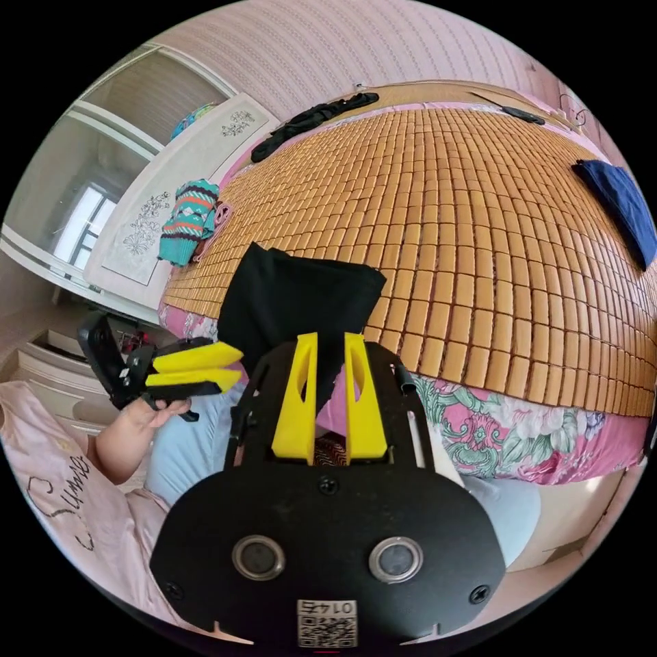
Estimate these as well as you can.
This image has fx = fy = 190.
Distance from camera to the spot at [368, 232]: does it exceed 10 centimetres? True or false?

true

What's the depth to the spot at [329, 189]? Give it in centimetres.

38.2 centimetres

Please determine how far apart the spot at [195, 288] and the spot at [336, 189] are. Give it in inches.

22.7 inches

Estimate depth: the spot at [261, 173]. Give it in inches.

26.2 inches

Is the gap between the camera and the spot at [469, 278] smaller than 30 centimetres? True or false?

true

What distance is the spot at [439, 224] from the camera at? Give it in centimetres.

23.1 centimetres

